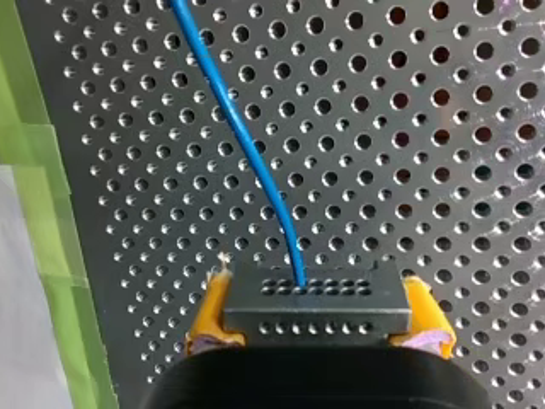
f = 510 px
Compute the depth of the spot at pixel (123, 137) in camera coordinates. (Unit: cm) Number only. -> 31.7
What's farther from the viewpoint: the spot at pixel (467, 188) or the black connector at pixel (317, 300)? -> spot at pixel (467, 188)
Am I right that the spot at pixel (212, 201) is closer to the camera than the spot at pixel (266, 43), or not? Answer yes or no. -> No
